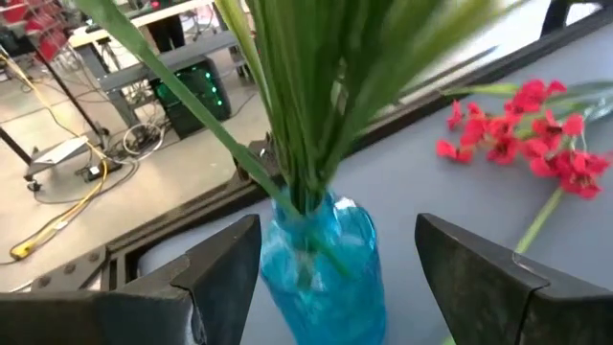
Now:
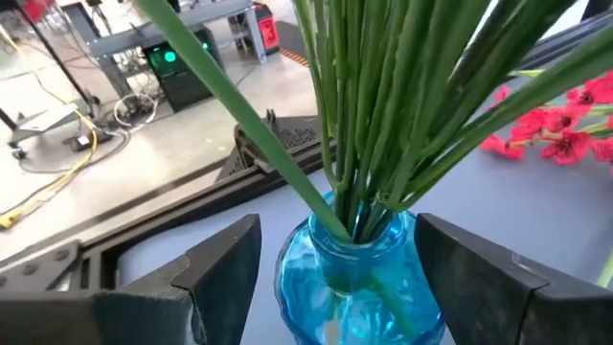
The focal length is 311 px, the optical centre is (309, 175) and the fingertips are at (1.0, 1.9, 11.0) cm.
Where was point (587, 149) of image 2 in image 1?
[518, 151]
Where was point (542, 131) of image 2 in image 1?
[484, 137]
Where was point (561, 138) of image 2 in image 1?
[498, 142]
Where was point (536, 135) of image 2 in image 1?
[480, 141]
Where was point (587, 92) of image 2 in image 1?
[517, 103]
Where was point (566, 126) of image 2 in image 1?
[505, 133]
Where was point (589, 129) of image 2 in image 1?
[518, 134]
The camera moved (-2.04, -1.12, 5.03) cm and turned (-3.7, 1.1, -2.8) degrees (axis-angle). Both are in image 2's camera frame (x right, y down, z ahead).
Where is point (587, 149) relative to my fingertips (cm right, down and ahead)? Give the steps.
In image 1: (518, 151)
Lens distortion: small
With the camera's turn undone = (518, 151) rotated by (3.7, -1.1, 2.8) degrees = (512, 141)
Parallax in x = 512 - 587 = -75 px
Pixels from centre = 512 - 309 = 203 px
Depth = (focal length · move right - pixels from centre · move ahead) / parallax = (311 · (-2.04) - 203 · 5.03) / (-75) = (-634.44 - 1021.09) / (-75) = -1655.53 / (-75) = 22.1 cm
Right of the camera ≈ 20.0 cm
Down from the camera ≈ -1.8 cm
From the fingertips = (right, down, depth) - fingertips = (20.0, -1.8, 22.1) - (1.0, 1.9, 11.0) = (19.0, -3.7, 11.1) cm
Would closing now pinch that exact spot? no
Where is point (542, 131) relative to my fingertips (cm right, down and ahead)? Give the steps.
In image 1: (484, 137)
Lens distortion: small
With the camera's turn undone = (484, 137) rotated by (3.7, -1.1, 2.8) degrees = (480, 125)
Parallax in x = 480 - 542 = -62 px
Pixels from centre = 480 - 309 = 171 px
Depth = (focal length · move right - pixels from centre · move ahead) / parallax = (311 · (-2.04) - 171 · 5.03) / (-62) = (-634.44 - 860.13) / (-62) = -1494.57 / (-62) = 24.1 cm
Right of the camera ≈ 18.3 cm
Down from the camera ≈ -3.4 cm
From the fingertips = (right, down, depth) - fingertips = (18.3, -3.4, 24.1) - (1.0, 1.9, 11.0) = (17.3, -5.3, 13.1) cm
Would closing now pinch that exact spot? no
